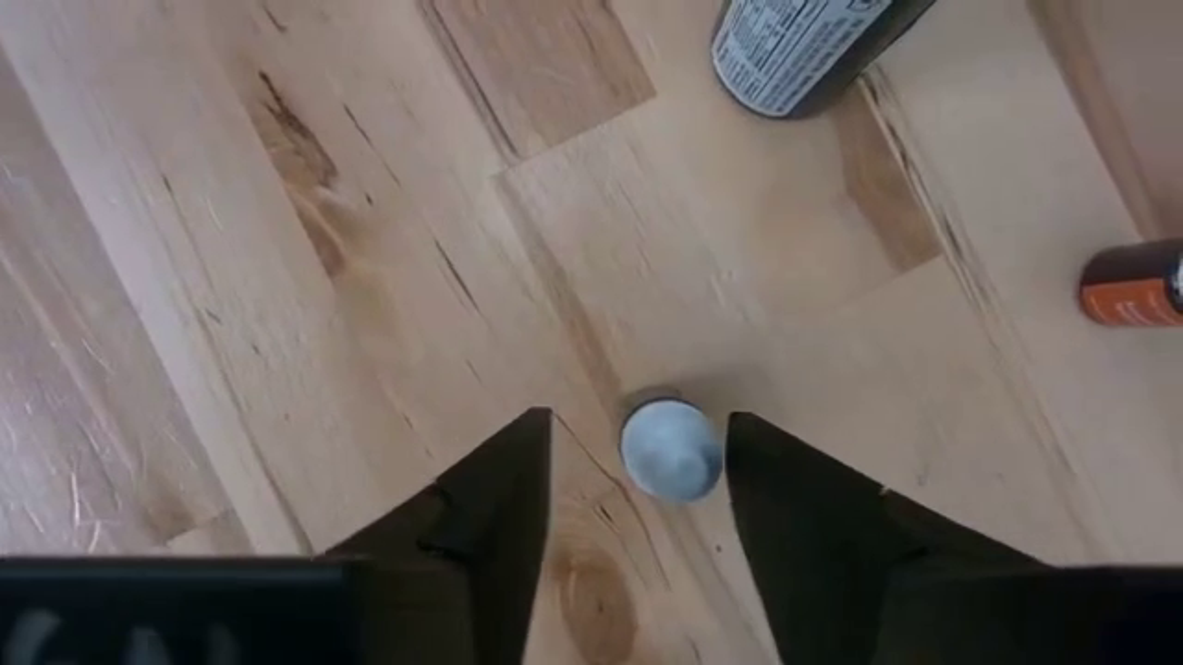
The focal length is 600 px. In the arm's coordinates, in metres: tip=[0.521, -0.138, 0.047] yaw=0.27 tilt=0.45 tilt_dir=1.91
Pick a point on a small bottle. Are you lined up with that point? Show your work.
Small bottle: at (668, 449)
Where the gripper would land: (651, 442)
Offset right in the image ≈ 0.002 m
Offset up in the image ≈ -0.001 m
Image right, in the arm's axes = (cos(yaw), sin(yaw)) = (cos(0.27), sin(0.27)) = (0.964, 0.267)
Image up, in the arm's axes = (-sin(yaw), cos(yaw)) = (-0.267, 0.964)
Move = offset right × image right + offset up × image up = 0.002 × (0.964, 0.267) + (-0.001) × (-0.267, 0.964) = (0.002, 0.000) m
New position = tip + move = (0.521, -0.138) + (0.002, 0.000) = (0.523, -0.138) m
Length of the move = √(0.002² + 0.000²) = 0.002 m
Lined up (within 0.02 m)? 0.002 < 0.02, so yes
